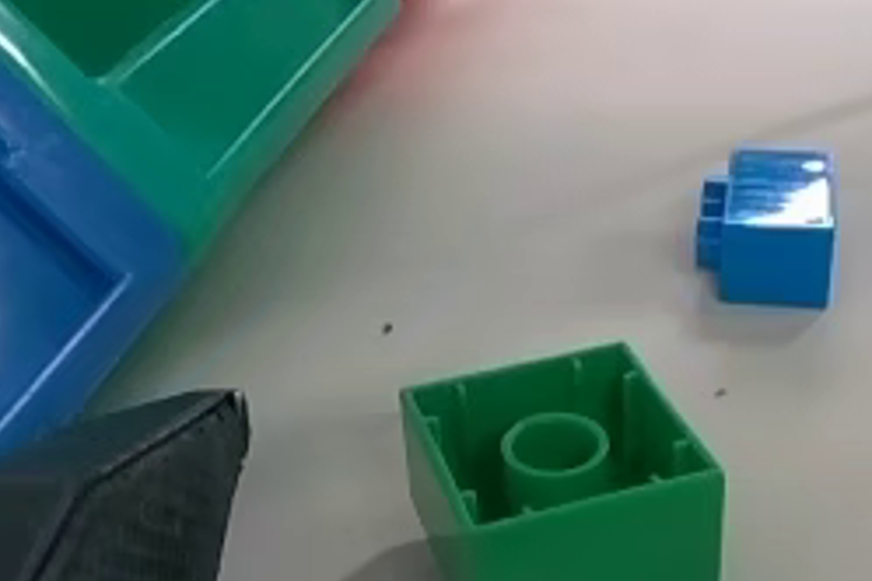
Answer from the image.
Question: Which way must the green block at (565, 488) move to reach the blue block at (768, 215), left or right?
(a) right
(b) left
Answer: (a)

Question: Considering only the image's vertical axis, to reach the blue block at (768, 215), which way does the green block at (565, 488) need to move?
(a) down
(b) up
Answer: (b)

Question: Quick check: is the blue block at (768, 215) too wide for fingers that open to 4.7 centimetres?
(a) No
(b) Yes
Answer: (a)

